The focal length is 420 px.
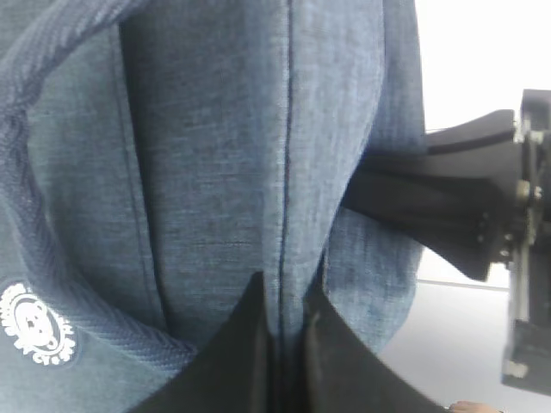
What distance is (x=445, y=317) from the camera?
871mm

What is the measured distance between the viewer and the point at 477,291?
2.708ft

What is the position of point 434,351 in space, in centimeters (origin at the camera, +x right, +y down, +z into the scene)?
(33.7, 33.7, 90.5)

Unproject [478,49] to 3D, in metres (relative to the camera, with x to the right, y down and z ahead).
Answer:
(0.311, -0.220, 0.656)

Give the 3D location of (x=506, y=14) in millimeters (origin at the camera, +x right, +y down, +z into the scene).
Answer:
(336, -259, 620)

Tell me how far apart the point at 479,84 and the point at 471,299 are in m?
0.419

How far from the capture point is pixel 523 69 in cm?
63.8

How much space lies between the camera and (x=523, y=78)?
641mm

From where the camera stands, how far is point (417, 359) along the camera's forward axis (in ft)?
3.034

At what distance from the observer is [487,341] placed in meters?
0.846

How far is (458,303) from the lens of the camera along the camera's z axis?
2.786 ft

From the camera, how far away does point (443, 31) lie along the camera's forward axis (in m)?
0.669

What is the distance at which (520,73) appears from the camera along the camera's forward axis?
64.1cm
